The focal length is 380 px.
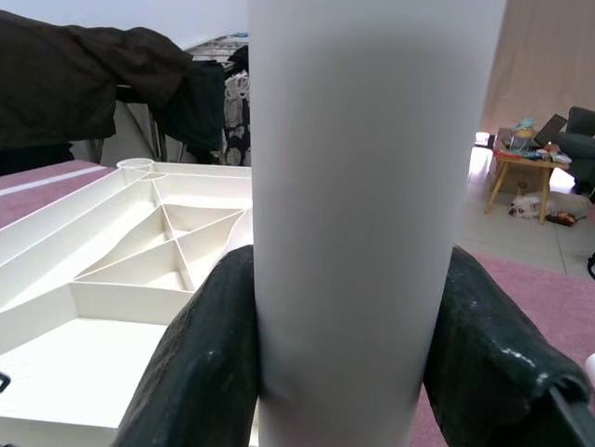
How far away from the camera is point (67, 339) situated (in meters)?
0.272

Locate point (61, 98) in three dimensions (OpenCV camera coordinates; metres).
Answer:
(-0.535, -0.283, 0.835)

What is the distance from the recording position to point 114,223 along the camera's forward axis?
437 mm

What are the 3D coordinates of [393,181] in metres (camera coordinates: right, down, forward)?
(0.014, -0.006, 0.053)

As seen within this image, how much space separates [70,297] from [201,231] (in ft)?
0.403

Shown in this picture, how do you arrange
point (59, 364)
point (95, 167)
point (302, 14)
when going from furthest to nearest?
1. point (95, 167)
2. point (59, 364)
3. point (302, 14)

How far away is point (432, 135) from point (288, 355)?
4.3 centimetres

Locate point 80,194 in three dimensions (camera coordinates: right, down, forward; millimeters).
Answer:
(-266, -36, 455)

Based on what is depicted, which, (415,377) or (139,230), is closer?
(415,377)

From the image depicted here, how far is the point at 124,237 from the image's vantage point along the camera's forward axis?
0.358 metres

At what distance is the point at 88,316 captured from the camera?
0.293 metres

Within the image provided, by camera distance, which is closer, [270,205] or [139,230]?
[270,205]

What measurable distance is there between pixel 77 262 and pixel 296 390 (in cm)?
35.9

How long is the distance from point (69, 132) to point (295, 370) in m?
0.990

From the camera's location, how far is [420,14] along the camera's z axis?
4.8cm

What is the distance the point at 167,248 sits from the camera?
0.340 meters

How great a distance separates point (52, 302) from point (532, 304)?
40.3 cm

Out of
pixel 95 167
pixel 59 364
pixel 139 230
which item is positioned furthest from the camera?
pixel 95 167

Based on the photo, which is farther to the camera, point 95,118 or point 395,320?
point 95,118

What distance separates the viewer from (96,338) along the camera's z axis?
275 mm

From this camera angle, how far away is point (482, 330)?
57mm

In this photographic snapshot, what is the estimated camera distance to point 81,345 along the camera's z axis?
267 mm

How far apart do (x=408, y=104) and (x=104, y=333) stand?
295 mm
